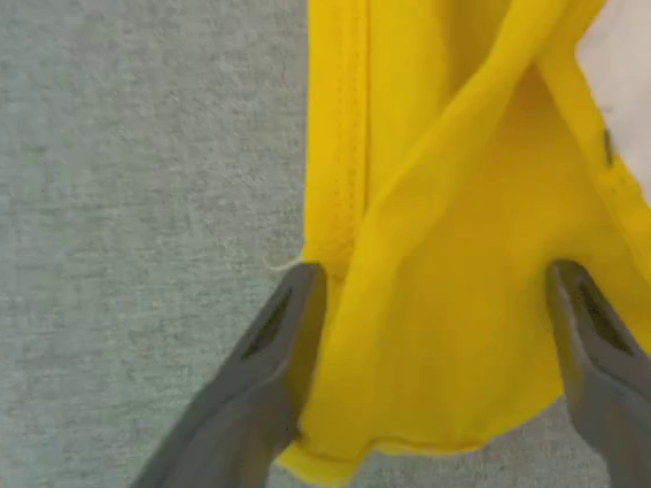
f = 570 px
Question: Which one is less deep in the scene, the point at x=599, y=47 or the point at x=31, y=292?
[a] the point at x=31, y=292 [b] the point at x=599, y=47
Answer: b

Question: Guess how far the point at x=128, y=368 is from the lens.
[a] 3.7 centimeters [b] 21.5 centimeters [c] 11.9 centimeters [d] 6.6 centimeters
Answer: c

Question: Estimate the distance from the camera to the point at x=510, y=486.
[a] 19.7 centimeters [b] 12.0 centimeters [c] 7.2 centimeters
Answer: b

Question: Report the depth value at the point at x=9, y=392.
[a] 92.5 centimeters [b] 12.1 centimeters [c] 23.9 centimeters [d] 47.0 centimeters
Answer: b

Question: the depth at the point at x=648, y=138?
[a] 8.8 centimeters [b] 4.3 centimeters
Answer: a

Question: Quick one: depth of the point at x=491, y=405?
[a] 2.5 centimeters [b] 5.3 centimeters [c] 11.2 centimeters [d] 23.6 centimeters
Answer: c

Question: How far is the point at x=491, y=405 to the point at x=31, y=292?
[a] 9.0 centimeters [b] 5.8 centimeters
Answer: a

